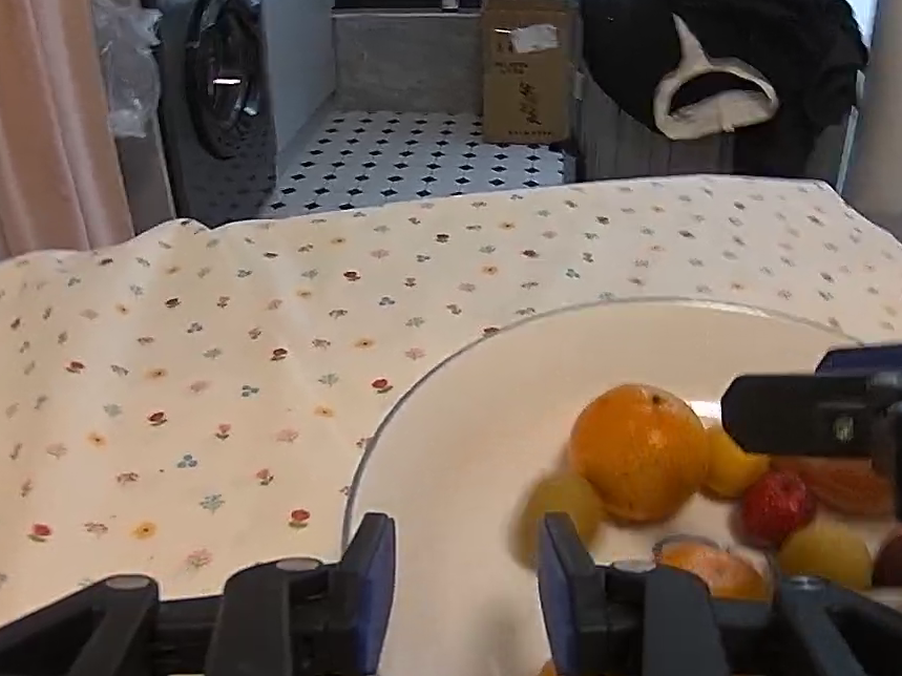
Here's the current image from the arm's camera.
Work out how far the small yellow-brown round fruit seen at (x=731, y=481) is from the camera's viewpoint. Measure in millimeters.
~228 millimeters
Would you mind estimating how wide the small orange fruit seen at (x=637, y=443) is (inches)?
~1.5 inches
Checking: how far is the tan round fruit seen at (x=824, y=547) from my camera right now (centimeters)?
~19.9 centimeters
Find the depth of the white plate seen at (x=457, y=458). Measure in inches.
~9.0 inches
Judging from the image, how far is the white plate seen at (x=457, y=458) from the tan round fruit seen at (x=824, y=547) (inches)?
~4.3 inches
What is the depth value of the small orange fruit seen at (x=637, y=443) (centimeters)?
~22.2 centimeters
